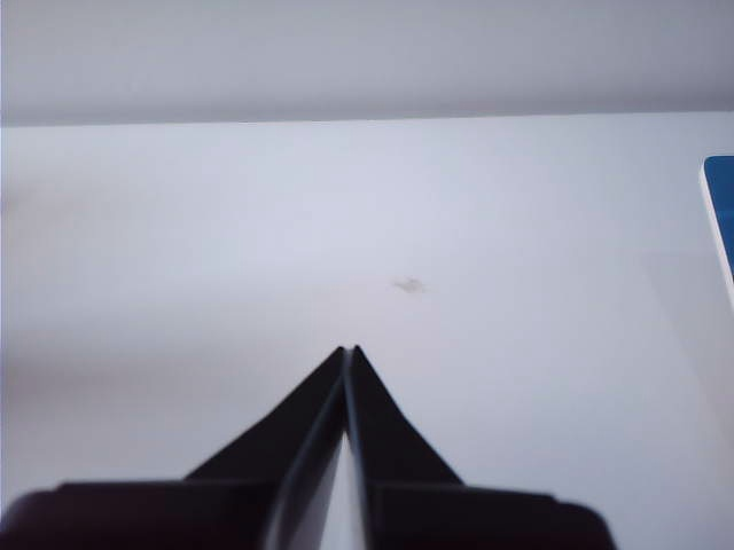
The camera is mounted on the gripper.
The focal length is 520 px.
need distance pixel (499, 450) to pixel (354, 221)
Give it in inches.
Around 7.9 inches, point to point.
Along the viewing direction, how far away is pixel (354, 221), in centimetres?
I'd say 38.3 centimetres.
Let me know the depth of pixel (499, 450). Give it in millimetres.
About 237 millimetres from the camera.
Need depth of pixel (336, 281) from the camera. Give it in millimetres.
Its depth is about 331 millimetres.
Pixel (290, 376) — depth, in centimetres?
Looks like 27.6 centimetres.
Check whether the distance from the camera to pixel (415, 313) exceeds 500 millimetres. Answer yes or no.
No.
